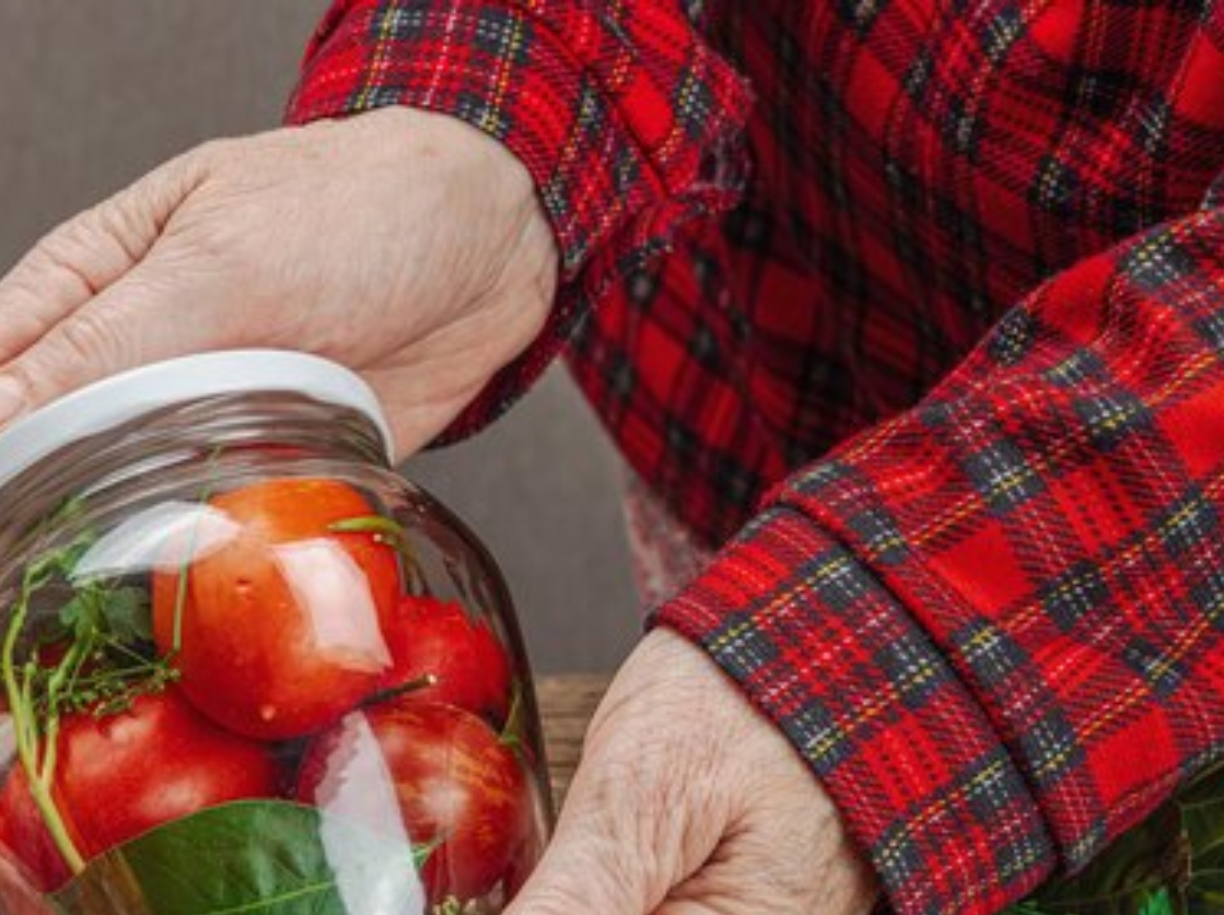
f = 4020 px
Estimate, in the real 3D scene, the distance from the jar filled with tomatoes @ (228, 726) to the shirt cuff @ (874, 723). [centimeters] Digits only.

11.8

